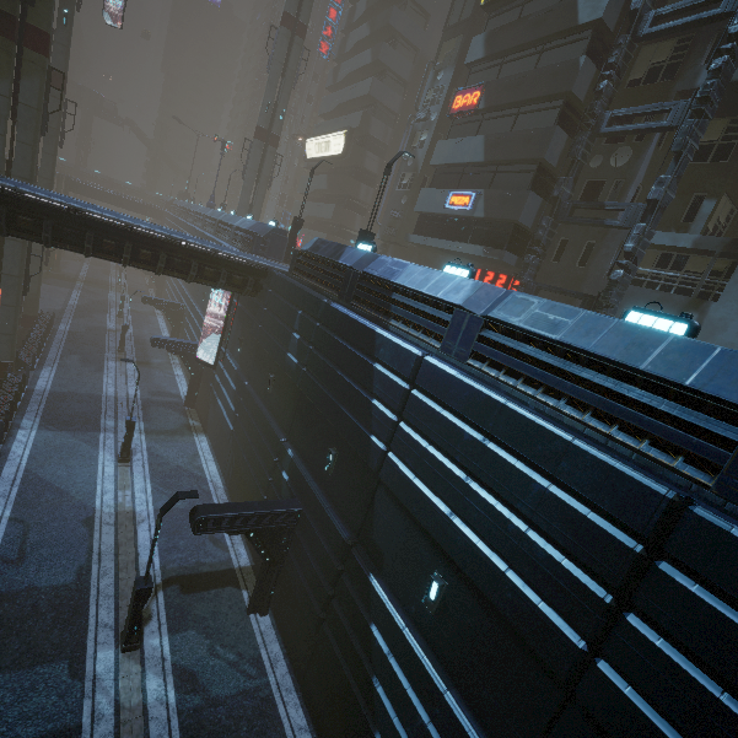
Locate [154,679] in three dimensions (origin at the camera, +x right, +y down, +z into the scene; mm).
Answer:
(-6506, 9415, 11770)

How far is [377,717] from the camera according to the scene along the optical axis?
9.47m

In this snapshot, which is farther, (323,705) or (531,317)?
(323,705)

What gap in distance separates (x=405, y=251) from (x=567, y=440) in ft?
89.8

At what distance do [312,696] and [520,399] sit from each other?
38.1ft

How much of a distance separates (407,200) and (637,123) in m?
15.9

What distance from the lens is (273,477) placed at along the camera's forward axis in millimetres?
16304

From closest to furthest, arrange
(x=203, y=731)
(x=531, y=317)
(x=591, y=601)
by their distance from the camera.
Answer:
(x=591, y=601), (x=531, y=317), (x=203, y=731)

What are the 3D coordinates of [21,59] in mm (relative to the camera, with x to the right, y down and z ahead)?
(-17744, -15802, 20556)

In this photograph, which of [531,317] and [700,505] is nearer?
[700,505]

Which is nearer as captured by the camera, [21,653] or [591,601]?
[591,601]

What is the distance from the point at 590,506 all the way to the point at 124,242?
19.6m

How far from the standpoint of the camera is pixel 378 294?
13.2 m

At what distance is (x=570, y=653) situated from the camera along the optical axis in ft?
20.3

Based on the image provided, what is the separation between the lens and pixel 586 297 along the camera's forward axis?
57.7 ft

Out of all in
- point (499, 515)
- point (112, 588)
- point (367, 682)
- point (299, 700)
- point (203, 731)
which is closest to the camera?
point (499, 515)

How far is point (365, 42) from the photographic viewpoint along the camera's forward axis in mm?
41681

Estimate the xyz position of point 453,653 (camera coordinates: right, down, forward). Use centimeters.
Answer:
(181, 606, 822)

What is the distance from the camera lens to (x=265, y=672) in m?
13.0

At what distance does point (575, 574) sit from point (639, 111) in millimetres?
19745

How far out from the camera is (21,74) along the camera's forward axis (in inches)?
802

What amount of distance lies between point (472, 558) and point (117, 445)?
21490 mm

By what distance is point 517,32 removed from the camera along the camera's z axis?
21673 millimetres
